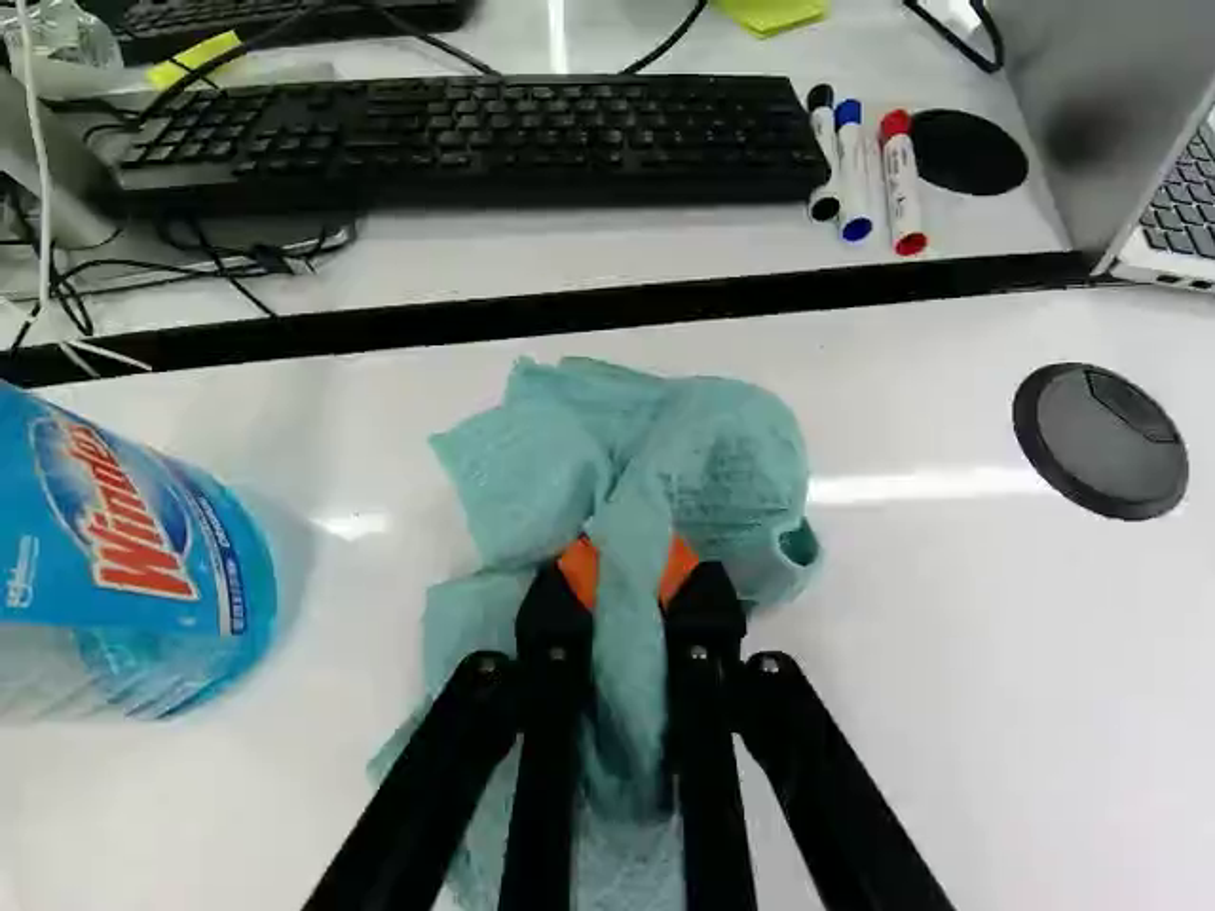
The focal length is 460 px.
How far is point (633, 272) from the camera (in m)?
0.272
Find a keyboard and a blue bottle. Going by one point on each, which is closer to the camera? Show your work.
Keyboard: at (545, 141), depth ≈ 26.8 cm
Blue bottle: at (137, 593), depth ≈ 14.2 cm
Comparison: 14.2 < 26.8
Answer: blue bottle
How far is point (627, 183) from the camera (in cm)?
26.5
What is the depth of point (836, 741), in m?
0.104
